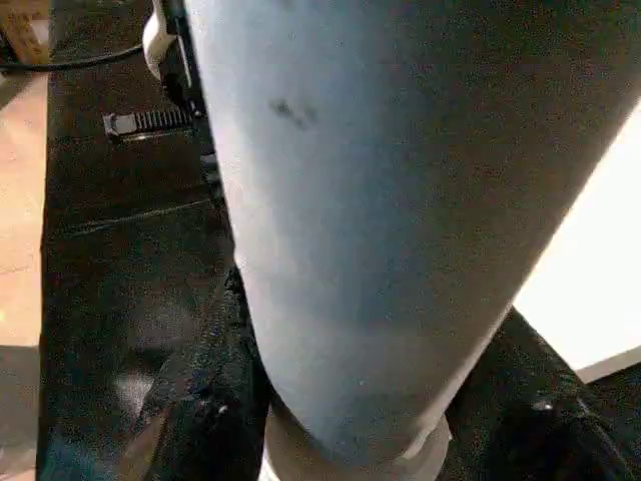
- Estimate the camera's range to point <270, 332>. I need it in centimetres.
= 7
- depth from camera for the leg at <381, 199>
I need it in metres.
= 0.05
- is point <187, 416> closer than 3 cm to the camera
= No.
